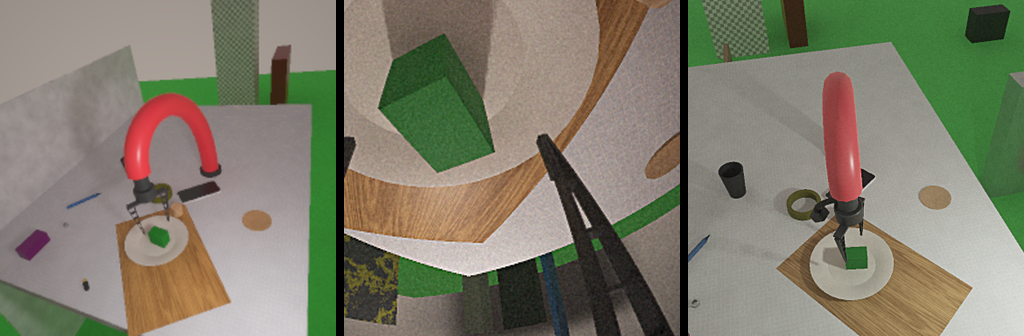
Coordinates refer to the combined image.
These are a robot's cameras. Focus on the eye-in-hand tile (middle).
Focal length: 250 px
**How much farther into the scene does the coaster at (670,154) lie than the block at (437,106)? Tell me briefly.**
19.7 centimeters behind.

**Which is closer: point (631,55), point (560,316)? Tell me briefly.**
Looks like point (631,55).

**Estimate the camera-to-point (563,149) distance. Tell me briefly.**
It's 22.9 centimeters away.

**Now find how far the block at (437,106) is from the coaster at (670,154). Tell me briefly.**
I'd say 31.5 centimeters.

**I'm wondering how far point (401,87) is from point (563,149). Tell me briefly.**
Somewhere around 16.3 centimeters.

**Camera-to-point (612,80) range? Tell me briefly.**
18.0 centimeters.

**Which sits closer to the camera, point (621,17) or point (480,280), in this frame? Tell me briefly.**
It looks like point (621,17) is nearer.

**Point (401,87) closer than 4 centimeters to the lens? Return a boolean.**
false

